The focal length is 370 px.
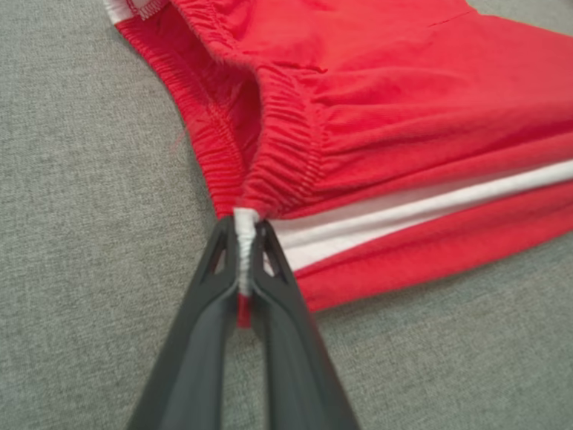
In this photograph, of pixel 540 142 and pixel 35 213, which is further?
pixel 540 142

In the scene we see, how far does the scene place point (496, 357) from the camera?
0.166 m

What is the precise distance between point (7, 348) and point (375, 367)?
133 mm

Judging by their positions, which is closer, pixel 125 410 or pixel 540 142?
pixel 125 410

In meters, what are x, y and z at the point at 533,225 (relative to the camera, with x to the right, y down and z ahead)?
(0.123, 0.005, 0.196)

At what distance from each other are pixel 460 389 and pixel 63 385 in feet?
0.492

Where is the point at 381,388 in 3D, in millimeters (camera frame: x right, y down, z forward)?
(36, 66, 143)

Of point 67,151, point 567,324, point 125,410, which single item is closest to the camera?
point 125,410

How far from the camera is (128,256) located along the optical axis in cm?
13.1

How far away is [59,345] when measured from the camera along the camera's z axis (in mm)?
111

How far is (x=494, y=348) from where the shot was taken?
0.167 meters

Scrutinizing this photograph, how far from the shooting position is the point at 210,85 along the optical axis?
16.8 centimetres

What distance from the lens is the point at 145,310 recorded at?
0.409ft

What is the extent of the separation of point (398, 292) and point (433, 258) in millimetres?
22

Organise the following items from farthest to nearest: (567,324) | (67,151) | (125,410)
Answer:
(567,324) → (67,151) → (125,410)

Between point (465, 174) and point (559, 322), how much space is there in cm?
8.3

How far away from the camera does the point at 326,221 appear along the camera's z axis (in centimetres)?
15.0

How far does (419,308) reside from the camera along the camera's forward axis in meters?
0.163

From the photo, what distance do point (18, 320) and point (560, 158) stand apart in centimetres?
25.5

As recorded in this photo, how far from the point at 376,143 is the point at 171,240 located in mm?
98

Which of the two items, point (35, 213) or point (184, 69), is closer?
point (35, 213)

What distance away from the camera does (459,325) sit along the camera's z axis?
0.544ft

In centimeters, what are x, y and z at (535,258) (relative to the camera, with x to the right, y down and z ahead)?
(12.2, 2.1, 19.3)
